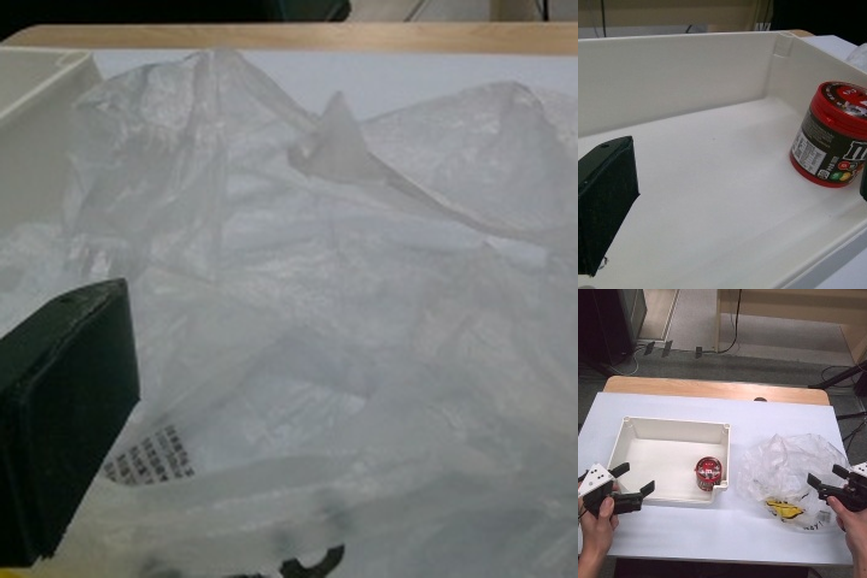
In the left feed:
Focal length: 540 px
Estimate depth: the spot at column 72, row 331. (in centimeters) 7.8 cm
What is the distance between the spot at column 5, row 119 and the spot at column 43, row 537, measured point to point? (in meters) 0.243 m
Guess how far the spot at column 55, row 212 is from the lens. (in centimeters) 30.1 cm
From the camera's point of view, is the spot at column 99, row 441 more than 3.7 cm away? Yes
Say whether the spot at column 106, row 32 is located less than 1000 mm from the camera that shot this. Yes
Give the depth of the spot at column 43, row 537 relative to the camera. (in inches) 2.7 in
